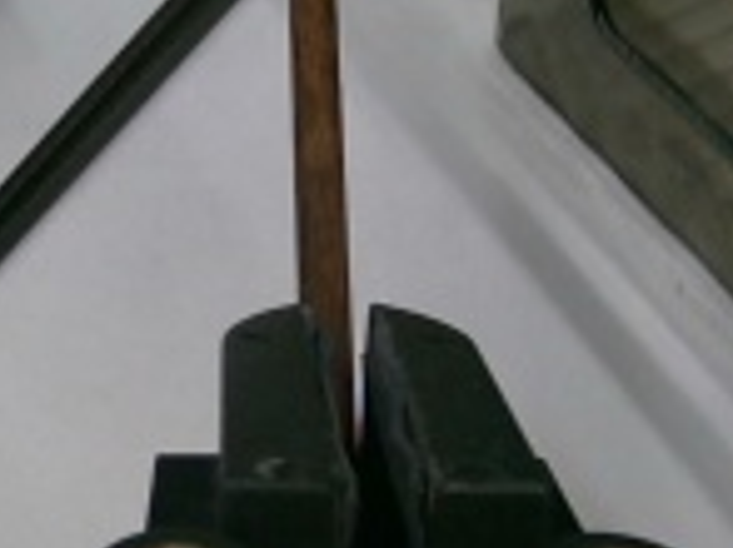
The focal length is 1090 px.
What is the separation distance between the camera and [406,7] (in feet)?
0.876

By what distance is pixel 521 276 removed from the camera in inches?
8.65

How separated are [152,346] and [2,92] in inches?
3.36

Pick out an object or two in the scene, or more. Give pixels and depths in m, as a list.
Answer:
- stick [316, 42]: 0.120 m

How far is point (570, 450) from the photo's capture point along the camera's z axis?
19.7cm

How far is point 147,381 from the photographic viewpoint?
0.207 m

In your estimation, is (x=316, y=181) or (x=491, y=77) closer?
(x=316, y=181)

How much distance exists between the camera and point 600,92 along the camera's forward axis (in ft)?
0.739

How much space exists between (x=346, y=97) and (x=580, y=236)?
63 millimetres

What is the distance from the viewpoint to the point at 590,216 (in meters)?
0.228

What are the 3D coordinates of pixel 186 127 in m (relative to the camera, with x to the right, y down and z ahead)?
(-0.042, -0.034, 0.246)

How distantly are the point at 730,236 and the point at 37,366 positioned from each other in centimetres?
13.3

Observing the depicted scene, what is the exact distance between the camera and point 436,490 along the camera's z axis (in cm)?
7.1

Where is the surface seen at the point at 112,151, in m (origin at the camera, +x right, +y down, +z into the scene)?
(-0.058, -0.028, 0.242)

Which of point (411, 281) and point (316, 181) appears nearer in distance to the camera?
point (316, 181)

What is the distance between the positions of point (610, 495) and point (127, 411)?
0.089 metres

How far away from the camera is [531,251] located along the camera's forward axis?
0.734 feet
